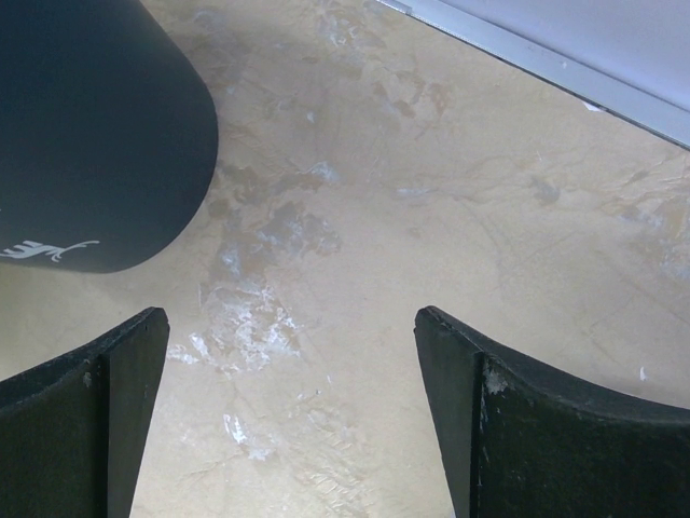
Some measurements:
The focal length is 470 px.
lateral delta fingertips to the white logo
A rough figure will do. Left: 0.16 m
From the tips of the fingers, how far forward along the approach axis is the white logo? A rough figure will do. 0.10 m
